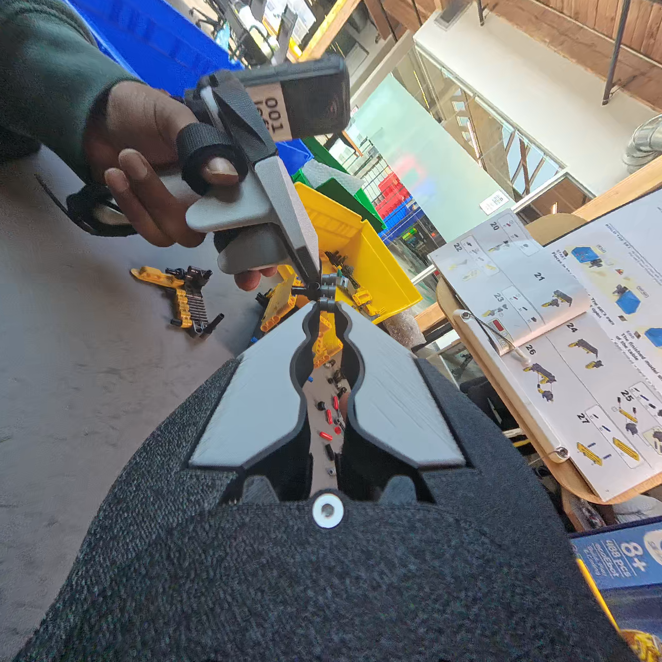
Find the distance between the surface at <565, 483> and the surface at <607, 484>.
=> 1.5 inches
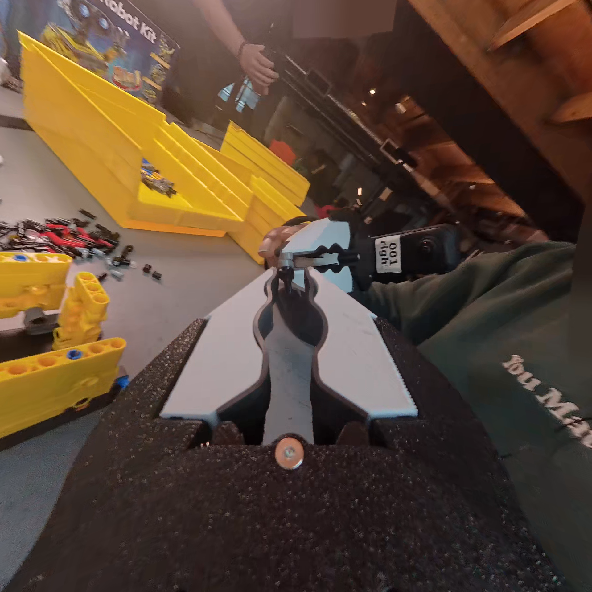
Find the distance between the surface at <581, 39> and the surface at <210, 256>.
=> 168.5 inches
